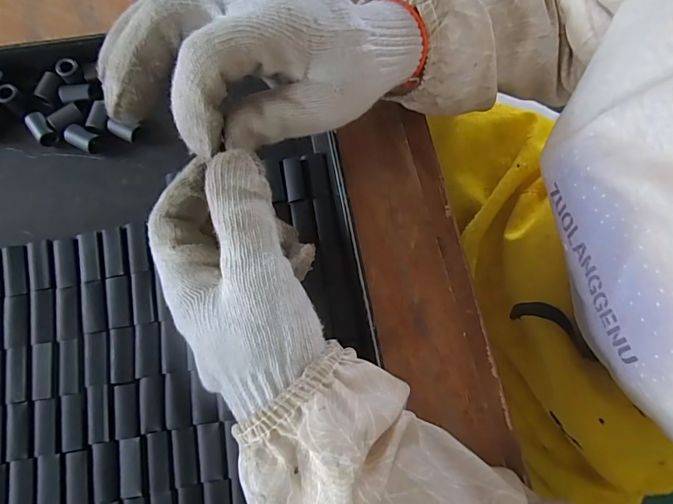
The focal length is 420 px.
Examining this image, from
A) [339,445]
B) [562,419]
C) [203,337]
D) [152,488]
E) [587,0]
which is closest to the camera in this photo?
[339,445]

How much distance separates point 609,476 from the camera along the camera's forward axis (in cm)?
37.9

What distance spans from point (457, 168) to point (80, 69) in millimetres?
357

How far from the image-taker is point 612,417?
351mm

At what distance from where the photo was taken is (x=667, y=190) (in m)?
0.188

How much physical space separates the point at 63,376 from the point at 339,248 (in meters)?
0.184

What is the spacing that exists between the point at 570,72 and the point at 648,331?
0.210m

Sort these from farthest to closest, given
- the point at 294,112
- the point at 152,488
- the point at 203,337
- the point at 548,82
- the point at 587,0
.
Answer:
1. the point at 548,82
2. the point at 587,0
3. the point at 152,488
4. the point at 294,112
5. the point at 203,337

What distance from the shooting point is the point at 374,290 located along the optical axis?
0.939 ft

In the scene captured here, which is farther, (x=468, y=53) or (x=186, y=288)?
(x=468, y=53)

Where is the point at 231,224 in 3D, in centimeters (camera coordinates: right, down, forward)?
(-4.5, -1.2, 18.0)

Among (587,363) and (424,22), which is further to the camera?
(587,363)

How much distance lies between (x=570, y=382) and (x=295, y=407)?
11.93 inches

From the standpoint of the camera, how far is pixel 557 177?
0.260m

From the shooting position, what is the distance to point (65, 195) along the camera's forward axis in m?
0.289

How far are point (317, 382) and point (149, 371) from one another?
0.425 ft

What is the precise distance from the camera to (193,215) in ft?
0.702

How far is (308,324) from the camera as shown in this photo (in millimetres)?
185

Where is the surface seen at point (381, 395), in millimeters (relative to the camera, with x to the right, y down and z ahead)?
(20, 64, 187)

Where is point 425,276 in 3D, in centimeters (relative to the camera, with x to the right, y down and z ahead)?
(6.2, 1.7, 29.1)

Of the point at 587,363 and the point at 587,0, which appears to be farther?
the point at 587,363

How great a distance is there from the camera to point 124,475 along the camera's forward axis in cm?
23.9

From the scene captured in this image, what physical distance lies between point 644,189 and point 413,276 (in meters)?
0.138
